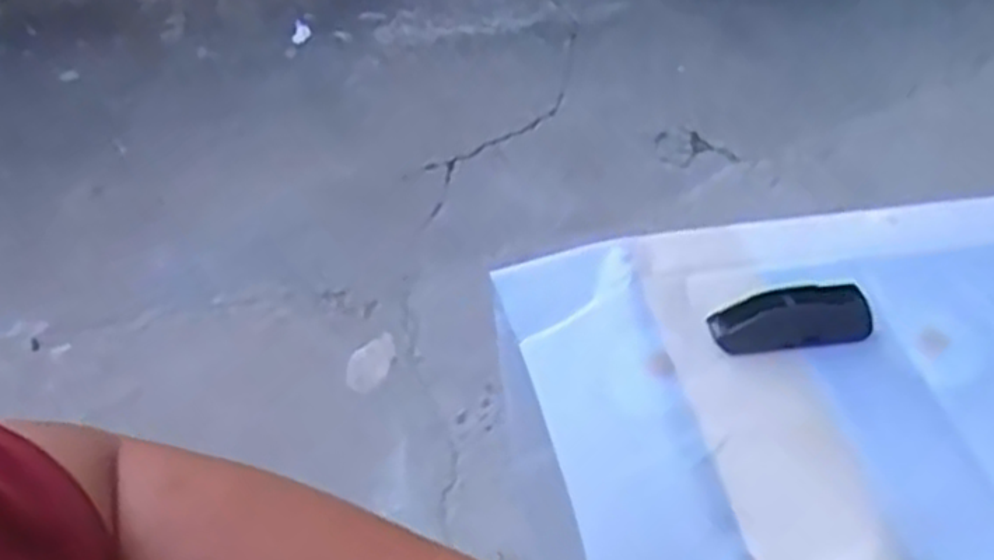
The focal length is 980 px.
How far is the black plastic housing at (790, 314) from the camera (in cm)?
46.0
